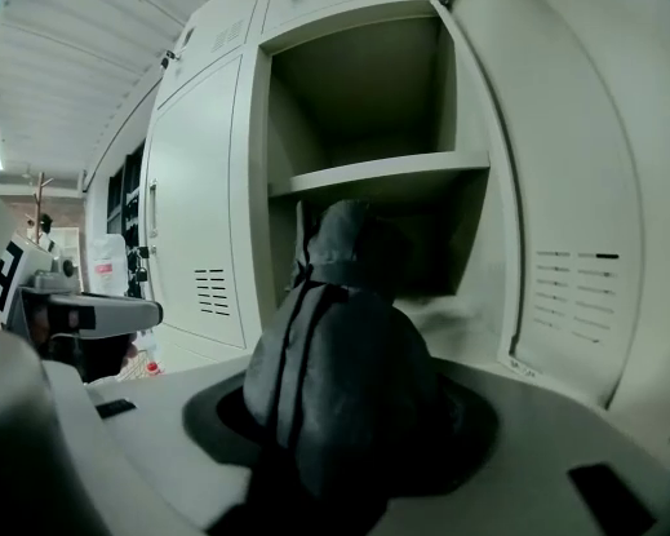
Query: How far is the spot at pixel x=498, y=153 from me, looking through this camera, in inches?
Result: 4.7in.
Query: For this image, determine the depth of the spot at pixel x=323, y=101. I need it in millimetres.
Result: 329mm.
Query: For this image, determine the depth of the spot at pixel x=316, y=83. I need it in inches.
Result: 10.6in.
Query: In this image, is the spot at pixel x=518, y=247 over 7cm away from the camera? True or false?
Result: True.
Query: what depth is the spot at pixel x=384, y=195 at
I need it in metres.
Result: 0.292m.
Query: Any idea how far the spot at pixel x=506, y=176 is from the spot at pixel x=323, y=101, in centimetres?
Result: 38.3cm.
